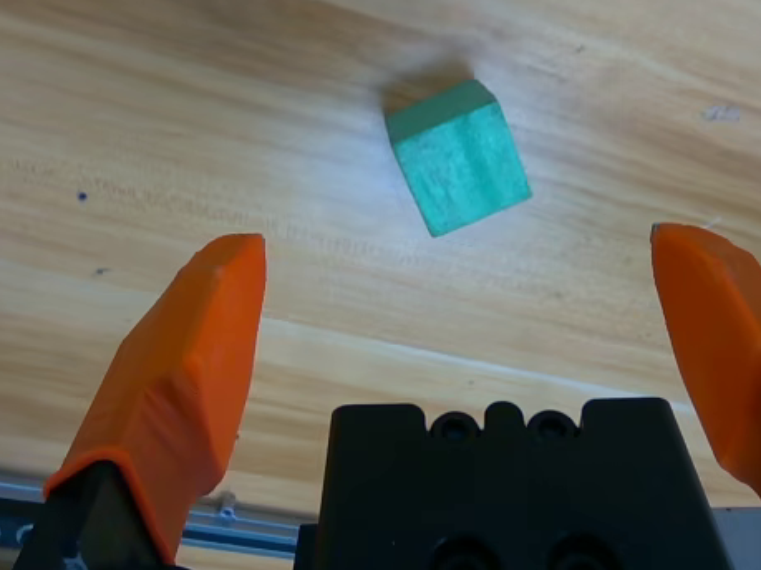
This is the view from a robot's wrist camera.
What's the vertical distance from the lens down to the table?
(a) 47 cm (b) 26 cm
b
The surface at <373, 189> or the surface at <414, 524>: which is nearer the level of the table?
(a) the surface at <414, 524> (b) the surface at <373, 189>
b
